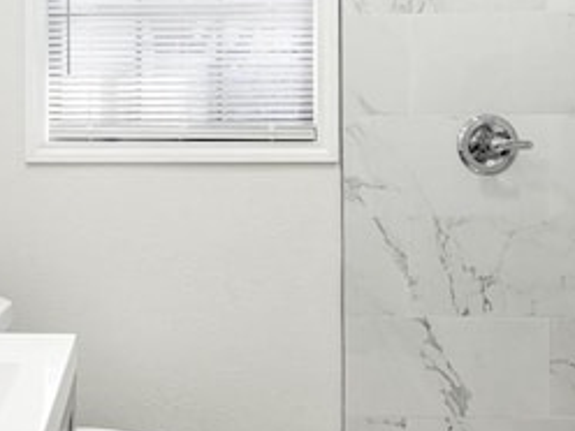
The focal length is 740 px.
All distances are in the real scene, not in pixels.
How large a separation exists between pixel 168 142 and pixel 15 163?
48 centimetres

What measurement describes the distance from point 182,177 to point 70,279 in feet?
1.52

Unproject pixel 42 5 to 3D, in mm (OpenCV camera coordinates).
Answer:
(-740, -639, 2121)

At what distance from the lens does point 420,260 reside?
2.40 m

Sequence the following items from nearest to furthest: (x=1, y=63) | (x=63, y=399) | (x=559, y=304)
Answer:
(x=63, y=399), (x=1, y=63), (x=559, y=304)

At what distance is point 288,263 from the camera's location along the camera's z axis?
2333 millimetres

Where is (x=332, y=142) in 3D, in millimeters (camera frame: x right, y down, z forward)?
(123, -225, 2308)

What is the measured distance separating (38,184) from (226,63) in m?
0.69

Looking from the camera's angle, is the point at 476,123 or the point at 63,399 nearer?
the point at 63,399

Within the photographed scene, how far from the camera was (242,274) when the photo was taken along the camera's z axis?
2.31 metres

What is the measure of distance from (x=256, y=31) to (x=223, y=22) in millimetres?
103

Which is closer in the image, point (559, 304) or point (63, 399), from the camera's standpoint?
point (63, 399)

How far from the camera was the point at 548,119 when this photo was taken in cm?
242

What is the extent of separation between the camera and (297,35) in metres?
2.29

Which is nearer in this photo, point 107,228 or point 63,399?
point 63,399

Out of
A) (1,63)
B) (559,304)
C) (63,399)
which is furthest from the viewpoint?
(559,304)

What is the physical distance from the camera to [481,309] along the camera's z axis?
245cm

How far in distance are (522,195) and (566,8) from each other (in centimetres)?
57

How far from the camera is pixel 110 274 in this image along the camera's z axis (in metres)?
2.24

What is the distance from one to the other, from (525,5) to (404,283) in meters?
0.90

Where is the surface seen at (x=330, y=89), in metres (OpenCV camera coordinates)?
(0.12, -0.38, 2.29)

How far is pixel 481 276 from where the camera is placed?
2441 millimetres

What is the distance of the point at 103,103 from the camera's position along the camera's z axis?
7.25 feet
